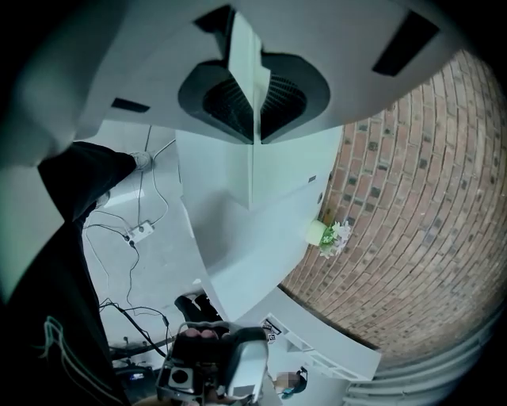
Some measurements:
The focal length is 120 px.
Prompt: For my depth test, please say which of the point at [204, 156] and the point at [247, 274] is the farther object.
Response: The point at [247, 274].

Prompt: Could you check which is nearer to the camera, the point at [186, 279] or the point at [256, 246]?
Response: The point at [256, 246].

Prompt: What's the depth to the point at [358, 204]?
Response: Around 47.5 centimetres.

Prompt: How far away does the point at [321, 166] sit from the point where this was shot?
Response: Around 23.2 centimetres.

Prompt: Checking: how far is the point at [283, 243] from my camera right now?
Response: Around 41.0 centimetres.

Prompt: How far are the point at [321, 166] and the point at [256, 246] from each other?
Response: Around 24.4 centimetres.

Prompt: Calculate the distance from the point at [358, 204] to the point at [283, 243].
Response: Around 42.9 centimetres.

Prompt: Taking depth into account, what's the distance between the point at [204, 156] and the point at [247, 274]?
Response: Around 32.3 centimetres.

